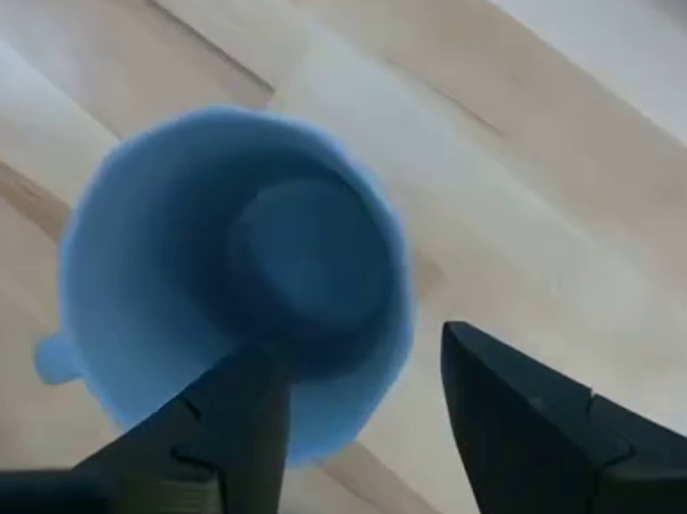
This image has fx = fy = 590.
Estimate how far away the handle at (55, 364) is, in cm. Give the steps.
Physical size ≈ 2.1 cm
Edge pixels: (47, 337), (61, 383)
Size in pixels = √((61 - 47)² + (383 - 337)²) = 48 px
Distance = focal length × physical size / size in pixels = 590 × 2.1 / 48 = 25.8 cm
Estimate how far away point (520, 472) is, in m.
0.077
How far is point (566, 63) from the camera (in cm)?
21.0
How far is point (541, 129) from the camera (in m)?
0.213
